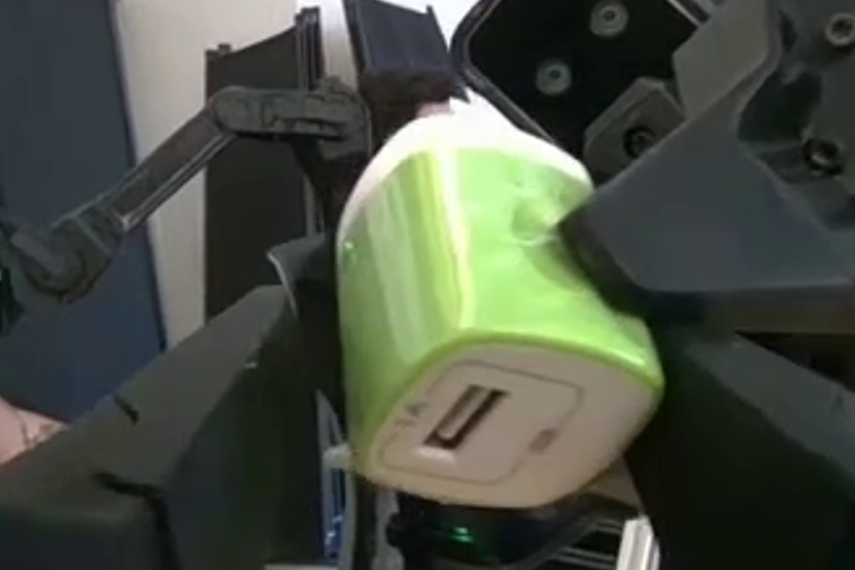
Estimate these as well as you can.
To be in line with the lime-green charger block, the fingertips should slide 0.2 cm to the right.
